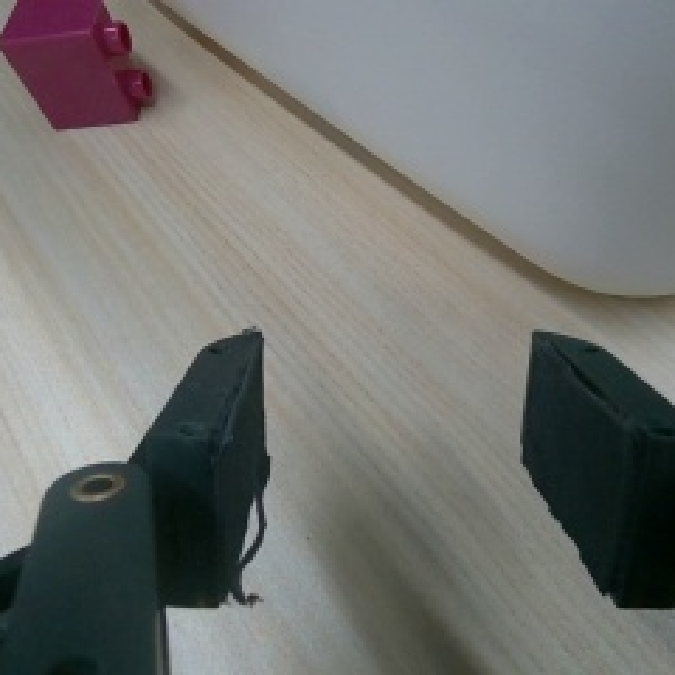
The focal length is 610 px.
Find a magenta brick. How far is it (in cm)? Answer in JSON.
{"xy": [77, 54], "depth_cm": 17.5}
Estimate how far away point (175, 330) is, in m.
0.152
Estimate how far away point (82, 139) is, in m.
0.194
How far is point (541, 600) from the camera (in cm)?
11.1
